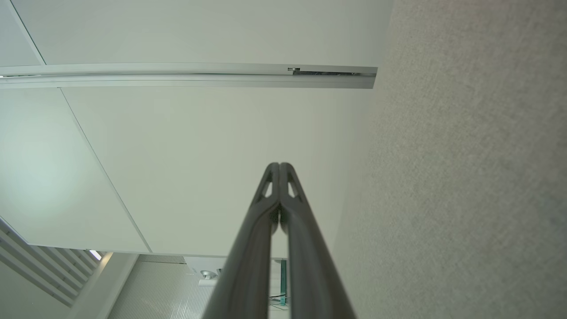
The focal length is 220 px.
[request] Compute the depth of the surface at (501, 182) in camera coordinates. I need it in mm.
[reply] Around 131 mm
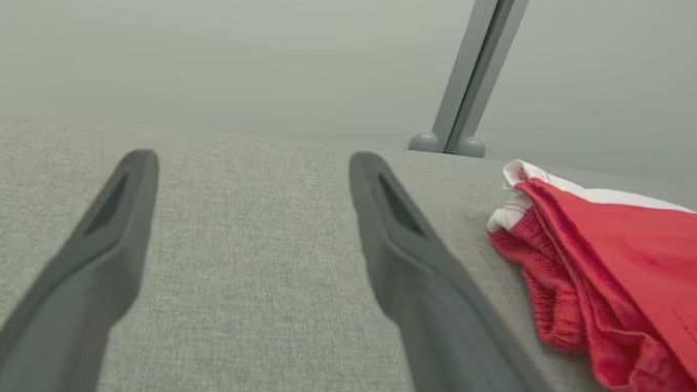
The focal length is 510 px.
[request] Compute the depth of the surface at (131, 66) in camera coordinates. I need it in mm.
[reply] Around 648 mm
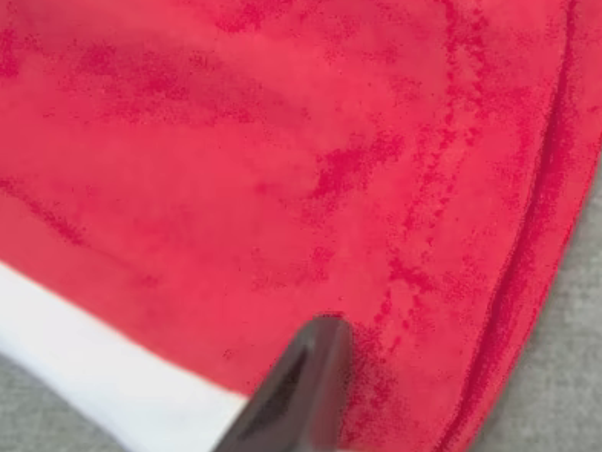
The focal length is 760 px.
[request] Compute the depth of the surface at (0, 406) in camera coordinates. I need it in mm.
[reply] Around 133 mm
